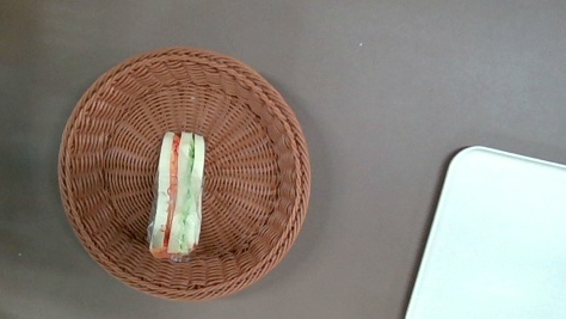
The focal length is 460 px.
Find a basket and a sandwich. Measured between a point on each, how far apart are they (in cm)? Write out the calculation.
Basket: pixel (204, 92), depth ≈ 55.5 cm
Sandwich: pixel (174, 229), depth ≈ 48.5 cm
Difference across the image ≈ 16.0 cm
Depth difference = 55.5 − 48.5 = 7.0 cm
Distance = √(difference across the image² + depth difference²) = √(16.0² + 7.0²) = 17.5 cm
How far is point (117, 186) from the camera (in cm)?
58.1
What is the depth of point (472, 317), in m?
0.598
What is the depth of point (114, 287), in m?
0.616
